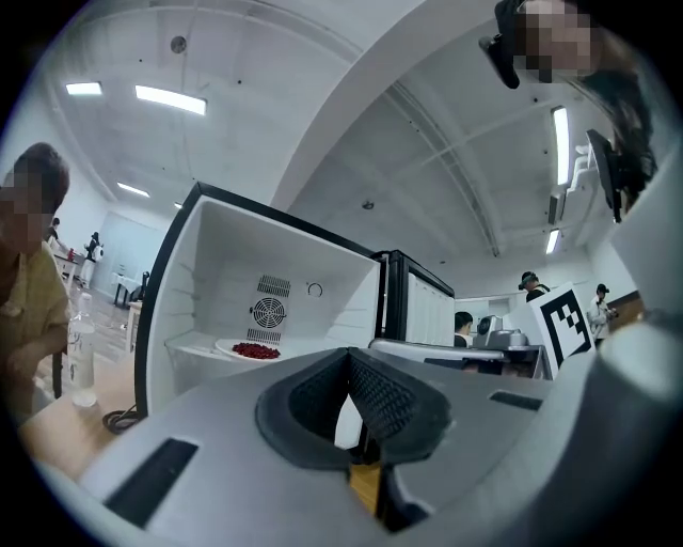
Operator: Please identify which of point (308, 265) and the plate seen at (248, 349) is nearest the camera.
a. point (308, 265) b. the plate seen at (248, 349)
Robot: b
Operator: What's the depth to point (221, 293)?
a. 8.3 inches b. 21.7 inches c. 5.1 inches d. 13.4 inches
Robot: d
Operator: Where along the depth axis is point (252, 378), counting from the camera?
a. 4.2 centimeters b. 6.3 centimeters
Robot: b
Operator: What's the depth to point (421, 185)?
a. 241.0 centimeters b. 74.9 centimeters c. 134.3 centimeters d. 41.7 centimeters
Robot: a
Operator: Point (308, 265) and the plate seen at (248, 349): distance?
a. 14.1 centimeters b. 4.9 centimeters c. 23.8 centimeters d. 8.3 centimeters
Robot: c
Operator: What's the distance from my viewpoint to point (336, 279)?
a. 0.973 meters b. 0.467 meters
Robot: b
